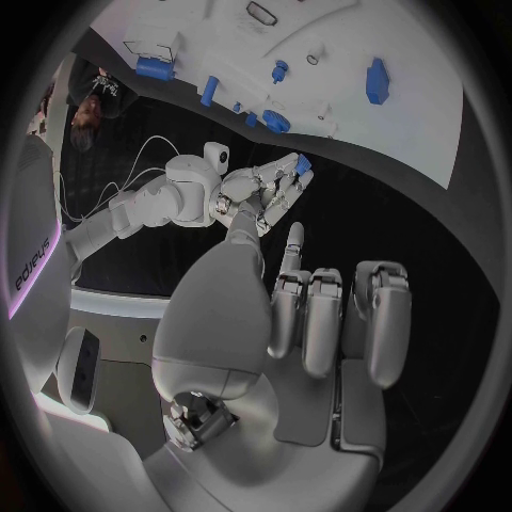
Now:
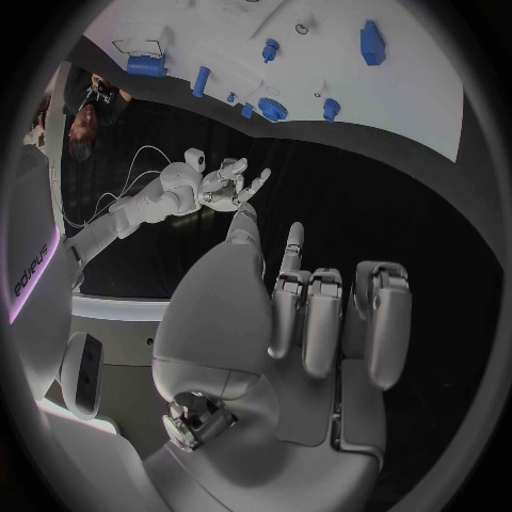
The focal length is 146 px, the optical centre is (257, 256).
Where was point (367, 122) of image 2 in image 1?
[364, 144]
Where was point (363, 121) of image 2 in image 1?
[360, 142]
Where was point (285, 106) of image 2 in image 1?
[288, 120]
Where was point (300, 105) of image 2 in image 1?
[303, 121]
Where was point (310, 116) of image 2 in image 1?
[312, 132]
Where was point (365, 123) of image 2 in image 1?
[362, 145]
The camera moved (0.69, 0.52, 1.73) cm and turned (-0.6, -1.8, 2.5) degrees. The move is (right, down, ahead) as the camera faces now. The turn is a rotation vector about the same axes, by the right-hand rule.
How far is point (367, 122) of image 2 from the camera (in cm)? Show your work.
Same point in image 1: (364, 144)
Lens distortion: too large to triangulate
Depth ≈ 12.6 cm
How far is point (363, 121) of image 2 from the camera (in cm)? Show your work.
Same point in image 1: (360, 142)
Lens distortion: too large to triangulate
Depth ≈ 13.1 cm
